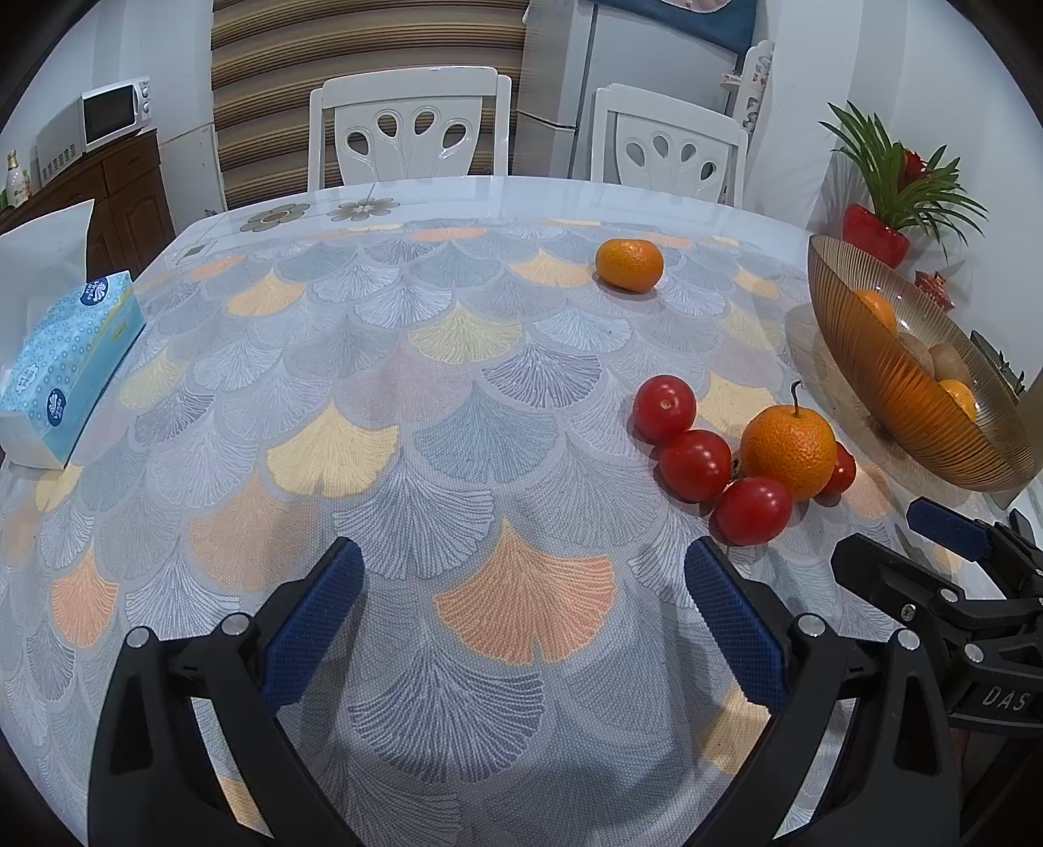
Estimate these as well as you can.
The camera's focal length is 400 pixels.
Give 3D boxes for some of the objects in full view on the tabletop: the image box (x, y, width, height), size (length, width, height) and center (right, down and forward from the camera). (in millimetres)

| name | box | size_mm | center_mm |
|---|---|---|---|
| red tomato | [714, 477, 79, 69] | [29, 19, 26] | [84, 35, 130] |
| red tomato | [658, 429, 73, 73] | [27, 21, 22] | [65, 18, 145] |
| red tomato | [632, 375, 64, 69] | [23, 22, 25] | [57, -2, 159] |

